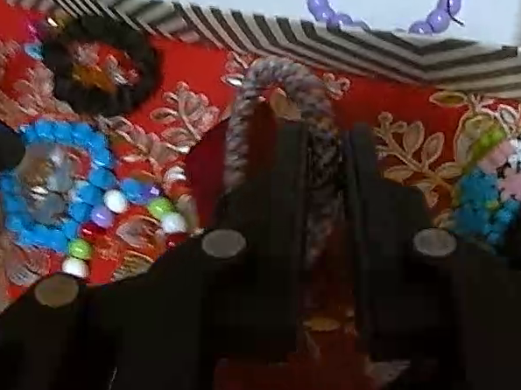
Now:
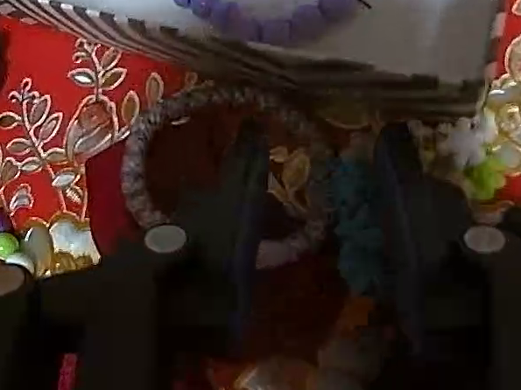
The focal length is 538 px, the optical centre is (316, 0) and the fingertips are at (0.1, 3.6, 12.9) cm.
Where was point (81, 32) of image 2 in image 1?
[235, 47]
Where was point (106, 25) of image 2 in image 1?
[277, 30]
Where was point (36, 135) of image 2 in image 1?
[192, 125]
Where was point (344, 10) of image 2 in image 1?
[446, 25]
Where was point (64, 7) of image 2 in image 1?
[243, 15]
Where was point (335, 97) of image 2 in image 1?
[446, 79]
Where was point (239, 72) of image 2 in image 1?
[377, 64]
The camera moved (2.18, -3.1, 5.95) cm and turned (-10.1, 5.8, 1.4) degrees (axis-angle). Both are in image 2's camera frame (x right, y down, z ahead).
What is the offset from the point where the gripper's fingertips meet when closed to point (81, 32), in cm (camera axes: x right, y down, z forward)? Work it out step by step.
In image 1: (235, 47)
Lens distortion: too large to triangulate
Depth by eye: about 16.9 cm
Right of the camera: about -7.9 cm
Down from the camera: about 1.1 cm
From the fingertips = (right, down, depth) - fingertips = (-7.9, 1.1, 16.9) - (0.1, 3.6, 12.9) = (-8.0, -2.5, 4.0) cm
If I closed now, would that point be between the fingertips? no
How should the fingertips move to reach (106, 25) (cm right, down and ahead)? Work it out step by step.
In image 1: (277, 30)
Lens distortion: too large to triangulate
Depth by eye: about 14.2 cm
Right of the camera: about -5.9 cm
Down from the camera: about 0.7 cm
From the fingertips = (right, down, depth) - fingertips = (-5.9, 0.7, 14.2) - (0.1, 3.6, 12.9) = (-6.0, -2.9, 1.3) cm
If I closed now, would that point be between the fingertips? no
